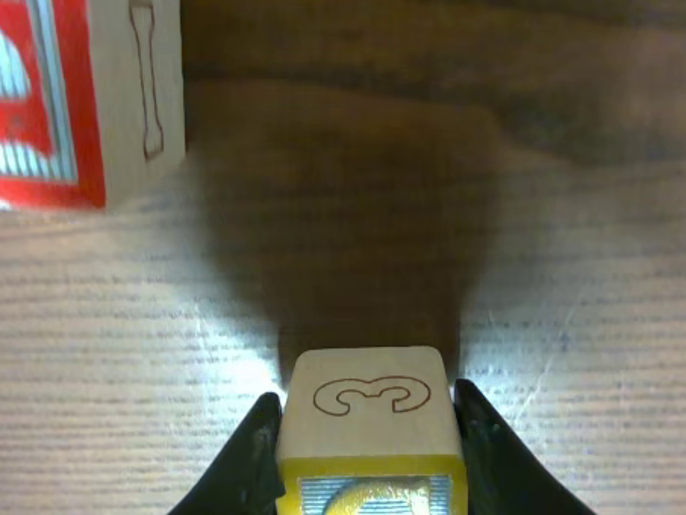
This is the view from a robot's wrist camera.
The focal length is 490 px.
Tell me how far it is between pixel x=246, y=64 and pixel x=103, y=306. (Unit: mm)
About 56 mm, straight-line.
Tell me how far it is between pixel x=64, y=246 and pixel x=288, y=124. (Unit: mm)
About 50 mm, straight-line.
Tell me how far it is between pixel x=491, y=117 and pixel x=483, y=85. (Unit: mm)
About 5 mm, straight-line.
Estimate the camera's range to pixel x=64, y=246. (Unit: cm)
That's 9.5 cm.
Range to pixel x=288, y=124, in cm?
It's about 8.3 cm away.
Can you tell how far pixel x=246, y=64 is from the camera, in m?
It's roughly 0.080 m from the lens.
